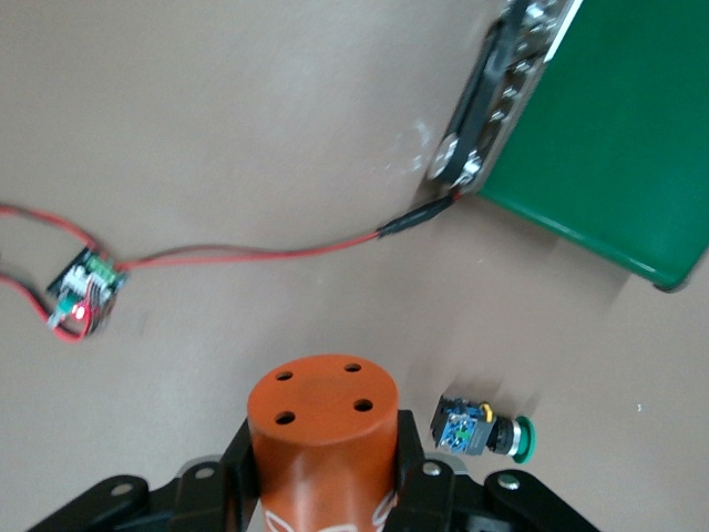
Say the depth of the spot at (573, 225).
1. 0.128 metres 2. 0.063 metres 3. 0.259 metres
3

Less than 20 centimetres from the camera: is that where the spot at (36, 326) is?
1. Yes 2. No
2

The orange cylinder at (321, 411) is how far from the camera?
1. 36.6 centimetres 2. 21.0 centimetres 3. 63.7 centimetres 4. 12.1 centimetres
4

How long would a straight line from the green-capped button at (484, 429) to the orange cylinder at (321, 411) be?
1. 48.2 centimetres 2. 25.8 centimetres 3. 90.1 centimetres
2

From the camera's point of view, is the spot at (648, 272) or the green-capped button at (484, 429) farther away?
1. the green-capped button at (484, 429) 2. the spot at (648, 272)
1

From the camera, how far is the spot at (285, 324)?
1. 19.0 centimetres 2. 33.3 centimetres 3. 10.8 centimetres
2

